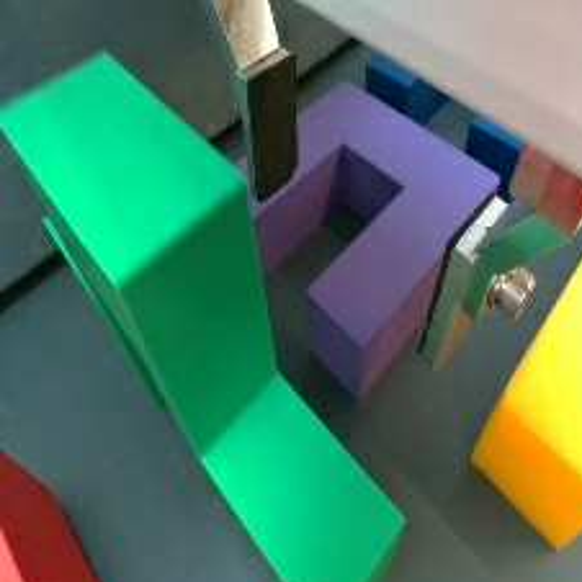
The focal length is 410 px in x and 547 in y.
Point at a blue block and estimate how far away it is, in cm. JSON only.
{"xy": [395, 86], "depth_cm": 22.9}
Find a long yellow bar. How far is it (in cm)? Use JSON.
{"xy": [567, 431], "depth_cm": 12.2}
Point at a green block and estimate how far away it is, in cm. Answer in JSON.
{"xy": [155, 222], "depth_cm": 7.7}
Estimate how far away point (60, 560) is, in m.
0.118
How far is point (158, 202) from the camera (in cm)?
7.9
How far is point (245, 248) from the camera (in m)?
0.091
